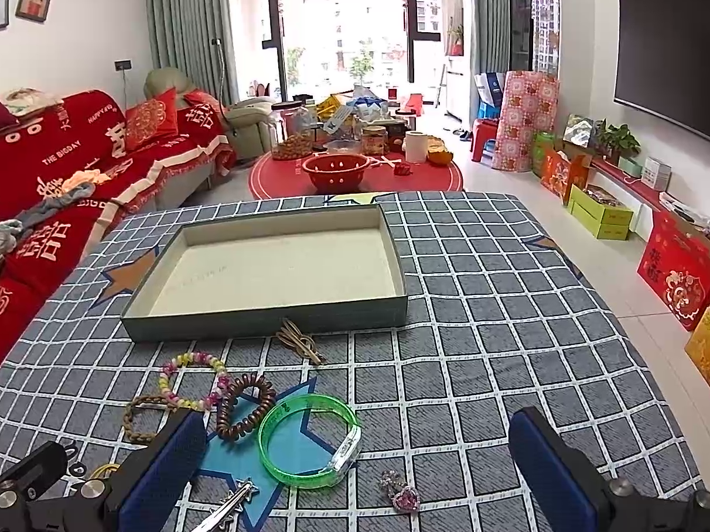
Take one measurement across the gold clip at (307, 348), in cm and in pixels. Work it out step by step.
True span ≈ 5.2 cm
Edges: (280, 328), (326, 362)
Apparent span = √((326 - 280)² + (362 - 328)²) = 57 px
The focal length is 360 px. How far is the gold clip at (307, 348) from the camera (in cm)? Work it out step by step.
Distance = focal length · true span / apparent span = 360 · 5.2 / 57 = 32.8 cm
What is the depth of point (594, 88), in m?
1.825
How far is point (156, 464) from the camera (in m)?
0.072
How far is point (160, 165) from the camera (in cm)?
145.8
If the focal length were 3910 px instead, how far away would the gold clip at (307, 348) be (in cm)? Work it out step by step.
Distance = focal length · true span / apparent span = 3910 · 5.2 / 57 = 356.7 cm
